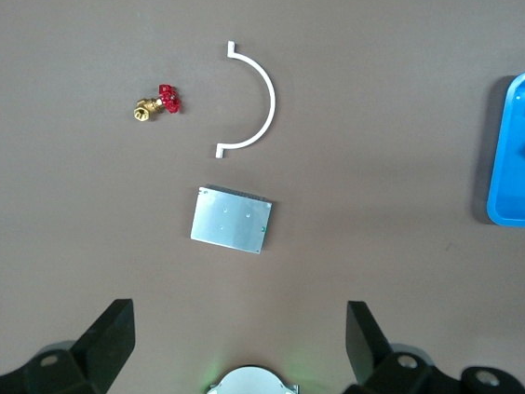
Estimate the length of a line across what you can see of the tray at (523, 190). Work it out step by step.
Physical size ≈ 25.8 cm
Opposite edges: (522, 74), (522, 225)
Size in pixels = 225 - 74 = 151 px
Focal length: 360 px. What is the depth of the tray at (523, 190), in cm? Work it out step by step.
Depth = focal length · physical size / size in pixels = 360 · 25.8 / 151 = 61.5 cm
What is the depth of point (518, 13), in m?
0.594
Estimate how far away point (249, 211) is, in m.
0.639
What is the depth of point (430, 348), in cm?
71.6
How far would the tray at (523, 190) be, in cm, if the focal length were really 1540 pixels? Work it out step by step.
Depth = focal length · physical size / size in pixels = 1540 · 25.8 / 151 = 263.1 cm
